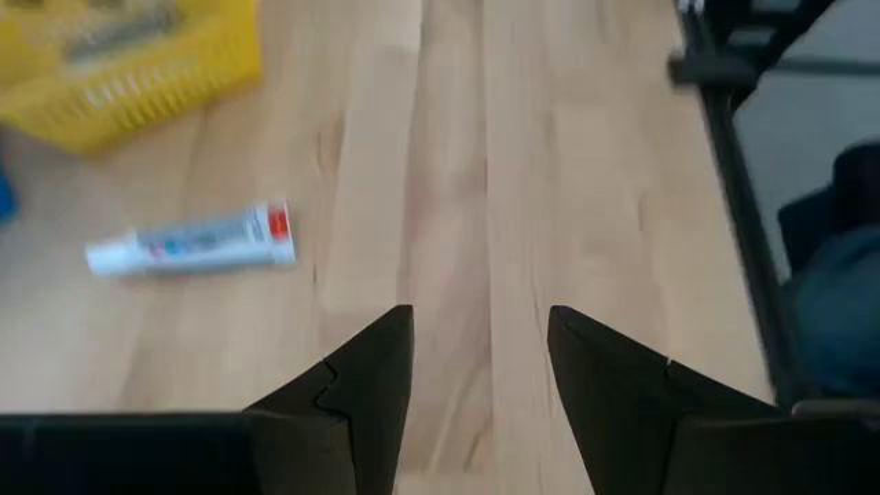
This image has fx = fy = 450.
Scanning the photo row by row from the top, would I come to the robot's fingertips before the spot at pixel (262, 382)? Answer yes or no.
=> yes
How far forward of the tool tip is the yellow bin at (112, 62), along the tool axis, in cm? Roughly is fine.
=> 16 cm
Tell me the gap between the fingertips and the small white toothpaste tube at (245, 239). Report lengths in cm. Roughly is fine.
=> 18 cm
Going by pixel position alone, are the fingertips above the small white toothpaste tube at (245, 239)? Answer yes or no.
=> no
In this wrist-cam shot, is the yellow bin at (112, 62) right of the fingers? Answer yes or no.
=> no
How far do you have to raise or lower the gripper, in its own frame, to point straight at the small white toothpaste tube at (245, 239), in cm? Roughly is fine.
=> down 2 cm
